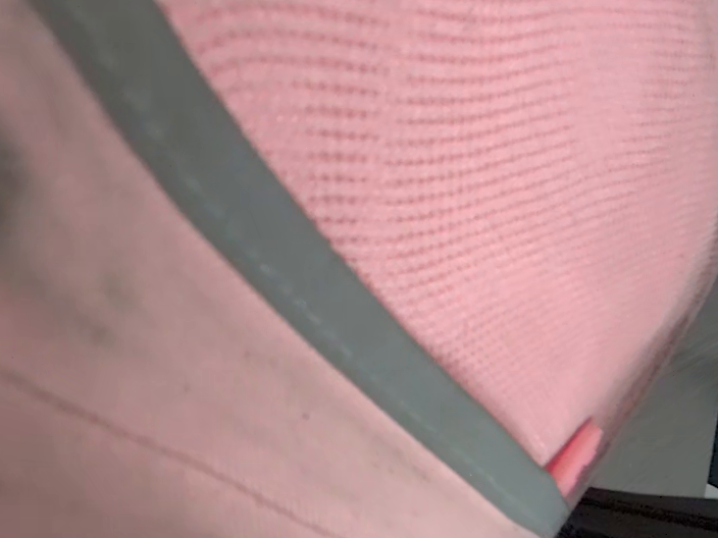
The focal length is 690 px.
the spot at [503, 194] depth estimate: 108 millimetres.
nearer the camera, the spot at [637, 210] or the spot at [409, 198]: The spot at [409, 198].
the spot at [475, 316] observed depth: 116 millimetres.
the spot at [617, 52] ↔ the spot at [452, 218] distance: 49 millimetres.
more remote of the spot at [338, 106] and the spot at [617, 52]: The spot at [617, 52].
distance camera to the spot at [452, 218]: 99 millimetres.
